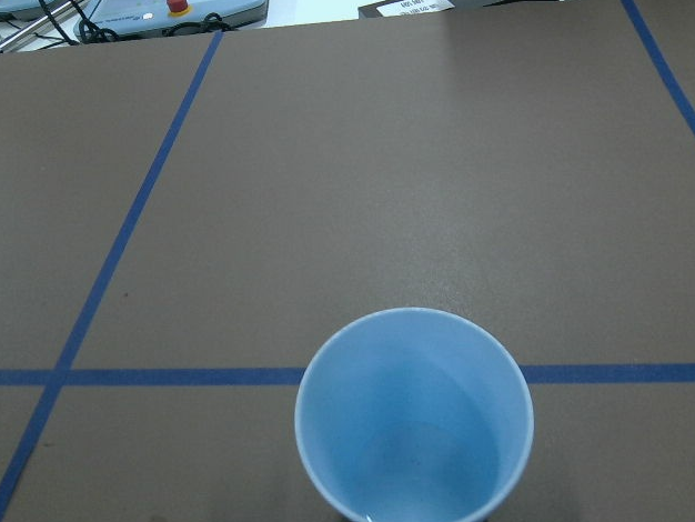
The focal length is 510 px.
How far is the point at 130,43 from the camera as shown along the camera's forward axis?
0.545 metres

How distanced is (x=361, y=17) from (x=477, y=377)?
52.3 centimetres

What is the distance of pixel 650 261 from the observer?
0.286 metres

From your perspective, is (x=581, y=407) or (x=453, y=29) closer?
(x=581, y=407)

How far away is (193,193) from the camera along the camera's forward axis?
0.373 meters

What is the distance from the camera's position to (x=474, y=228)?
1.042ft

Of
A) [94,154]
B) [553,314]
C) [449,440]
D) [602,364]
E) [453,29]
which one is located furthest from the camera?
[453,29]

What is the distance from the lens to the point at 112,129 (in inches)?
17.43

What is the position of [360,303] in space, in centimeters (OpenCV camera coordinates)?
(0.7, 2.4, 29.2)

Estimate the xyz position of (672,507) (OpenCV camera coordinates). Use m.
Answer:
(0.133, 0.101, 0.208)

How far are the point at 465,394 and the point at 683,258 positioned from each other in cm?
16.9

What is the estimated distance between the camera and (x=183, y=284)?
31.8 cm

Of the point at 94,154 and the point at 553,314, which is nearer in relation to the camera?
the point at 553,314

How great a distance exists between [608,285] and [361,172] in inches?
6.90

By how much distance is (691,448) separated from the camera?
0.221 m

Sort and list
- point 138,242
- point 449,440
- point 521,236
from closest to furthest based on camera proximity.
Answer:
1. point 449,440
2. point 521,236
3. point 138,242

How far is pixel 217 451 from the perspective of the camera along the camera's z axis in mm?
247

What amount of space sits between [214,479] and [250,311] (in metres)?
0.094

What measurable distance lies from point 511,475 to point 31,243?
1.153 ft

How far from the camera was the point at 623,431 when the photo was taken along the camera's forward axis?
9.04 inches

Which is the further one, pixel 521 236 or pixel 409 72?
pixel 409 72

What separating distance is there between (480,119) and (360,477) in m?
0.274

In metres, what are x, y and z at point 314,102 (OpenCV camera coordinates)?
(-0.027, -0.132, 0.428)
